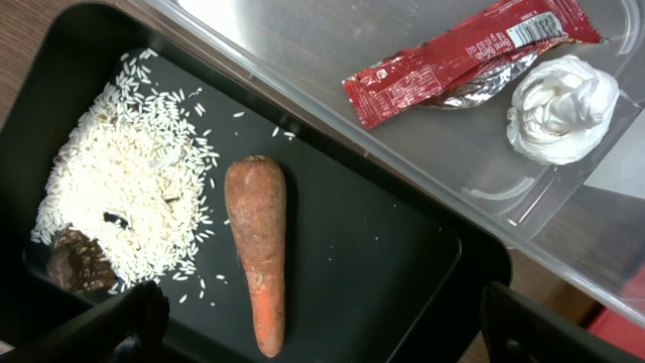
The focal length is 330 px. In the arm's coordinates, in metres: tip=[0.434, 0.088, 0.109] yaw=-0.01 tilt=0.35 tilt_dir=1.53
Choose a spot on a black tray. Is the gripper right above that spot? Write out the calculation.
Black tray: at (383, 262)
Where the gripper would land: (319, 217)
Offset right in the picture ≈ 0.042 m
Offset up in the picture ≈ -0.031 m
Picture right, in the arm's axes = (cos(yaw), sin(yaw)) = (cos(-0.01), sin(-0.01)) = (1.000, -0.010)
Picture up, in the arm's axes = (-sin(yaw), cos(yaw)) = (0.010, 1.000)
Move = offset right · picture right + offset up · picture up = 0.042 · (1.000, -0.010) + (-0.031) · (0.010, 1.000) = (0.042, -0.031) m
Target = tip + move = (0.434, 0.088) + (0.042, -0.031) = (0.476, 0.057) m
Length of the move = √(0.042² + (-0.031)²) = 0.052 m
Lined up (within 0.02 m)? 0.052 ≥ 0.02, so no
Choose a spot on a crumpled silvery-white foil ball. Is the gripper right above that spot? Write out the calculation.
Crumpled silvery-white foil ball: at (562, 109)
Where the gripper would land: (319, 217)
Offset right in the picture ≈ 0.119 m
Offset up in the picture ≈ 0.064 m
Picture right, in the arm's axes = (cos(yaw), sin(yaw)) = (cos(-0.01), sin(-0.01)) = (1.000, -0.010)
Picture up, in the arm's axes = (-sin(yaw), cos(yaw)) = (0.010, 1.000)
Move = offset right · picture right + offset up · picture up = 0.119 · (1.000, -0.010) + 0.064 · (0.010, 1.000) = (0.120, 0.063) m
Target = tip + move = (0.434, 0.088) + (0.120, 0.063) = (0.554, 0.151) m
Length of the move = √(0.120² + 0.063²) = 0.136 m
Lined up (within 0.02 m)? 0.136 ≥ 0.02, so no
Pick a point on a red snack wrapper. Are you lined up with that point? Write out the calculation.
Red snack wrapper: at (454, 55)
Where the gripper would land: (319, 217)
Offset right in the picture ≈ 0.072 m
Offset up in the picture ≈ 0.094 m
Picture right, in the arm's axes = (cos(yaw), sin(yaw)) = (cos(-0.01), sin(-0.01)) = (1.000, -0.010)
Picture up, in the arm's axes = (-sin(yaw), cos(yaw)) = (0.010, 1.000)
Move = offset right · picture right + offset up · picture up = 0.072 · (1.000, -0.010) + 0.094 · (0.010, 1.000) = (0.073, 0.093) m
Target = tip + move = (0.434, 0.088) + (0.073, 0.093) = (0.507, 0.181) m
Length of the move = √(0.073² + 0.093²) = 0.118 m
Lined up (within 0.02 m)? 0.118 ≥ 0.02, so no
